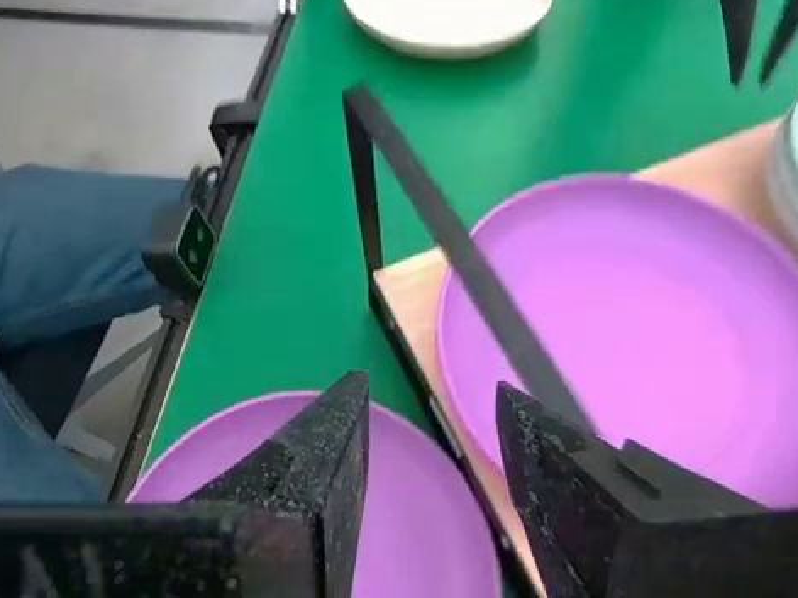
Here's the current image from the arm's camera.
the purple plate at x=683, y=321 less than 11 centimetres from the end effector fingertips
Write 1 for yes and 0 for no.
0
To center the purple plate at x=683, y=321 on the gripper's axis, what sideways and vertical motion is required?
right by 15.9 centimetres, then down by 6.1 centimetres
